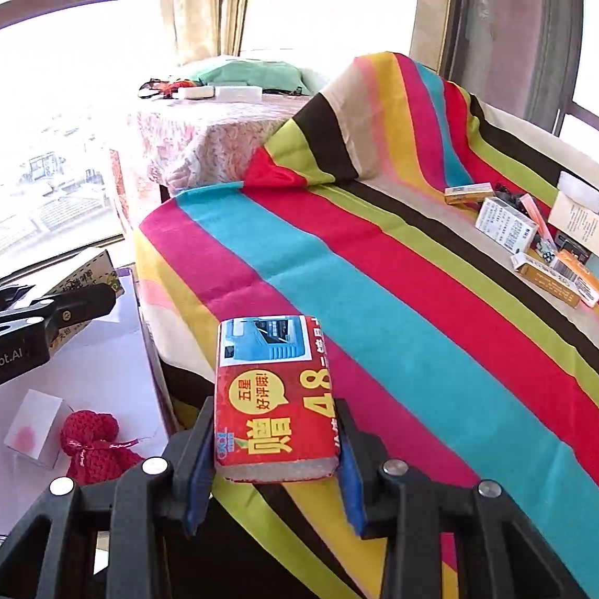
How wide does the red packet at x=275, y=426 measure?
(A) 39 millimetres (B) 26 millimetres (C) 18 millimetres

(A)

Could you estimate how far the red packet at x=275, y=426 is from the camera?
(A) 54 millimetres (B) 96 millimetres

(B)

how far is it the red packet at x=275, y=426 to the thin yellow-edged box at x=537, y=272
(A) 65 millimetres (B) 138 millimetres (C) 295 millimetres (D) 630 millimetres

(C)

